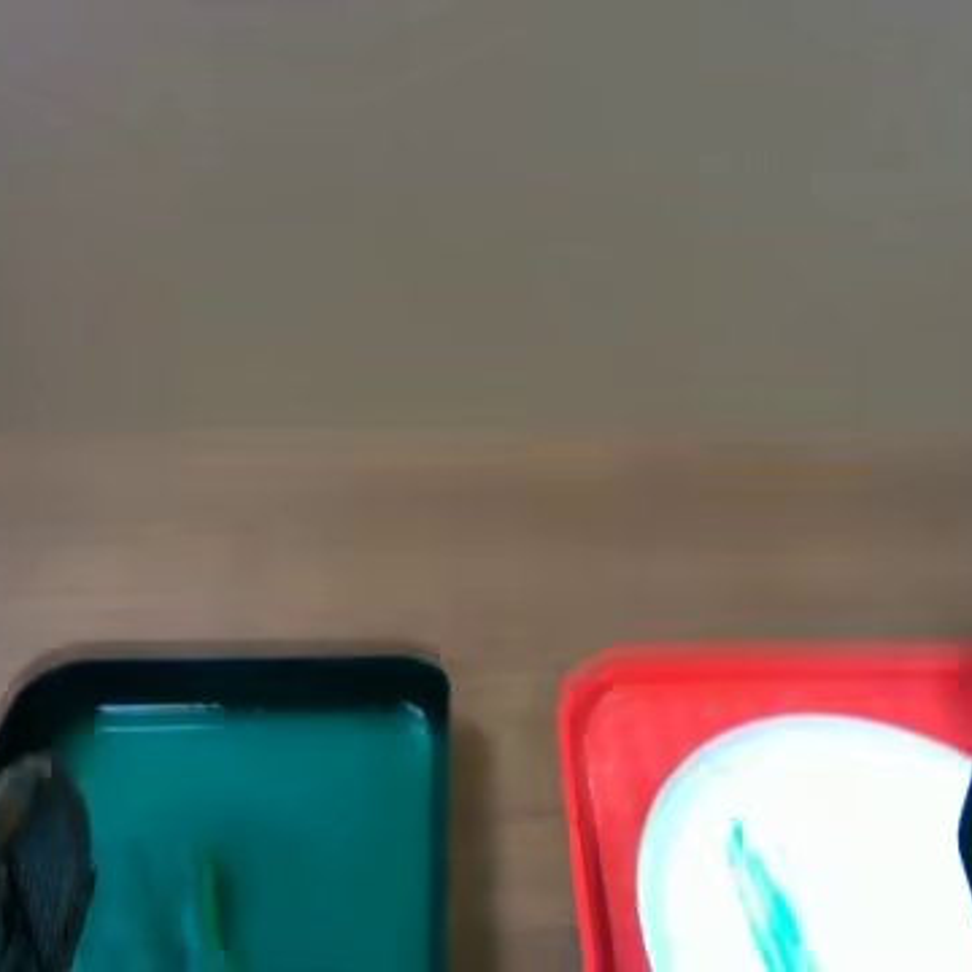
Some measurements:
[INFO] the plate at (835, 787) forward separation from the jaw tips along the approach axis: 21.8 centimetres
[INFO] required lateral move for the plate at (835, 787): right
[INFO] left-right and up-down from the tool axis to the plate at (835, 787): 13.6 centimetres to the right, then 21.6 centimetres down
